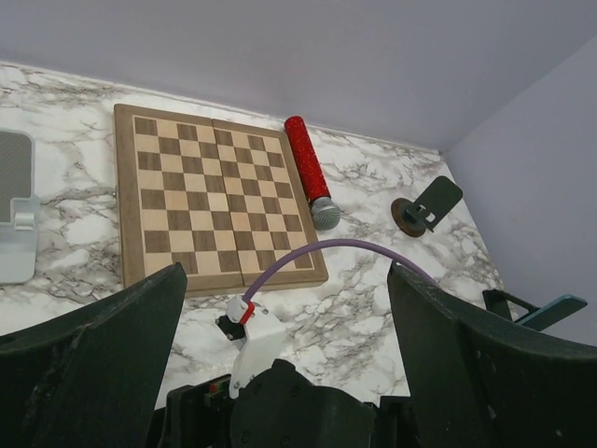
### Give the lateral move that would center the gripper on the silver stand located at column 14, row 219.
A. 11 inches to the left
B. 11 inches to the right
A

### Give the lateral move that would center the gripper on the wooden chessboard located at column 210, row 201.
A. 5 inches to the left
B. 5 inches to the right
A

### gripper pushed 20 inches where it points... still short of the wooden chessboard?
A. Yes
B. No
B

### how far do I still have to push forward to be even with the silver stand
A. 9 inches
B. 6 inches
B

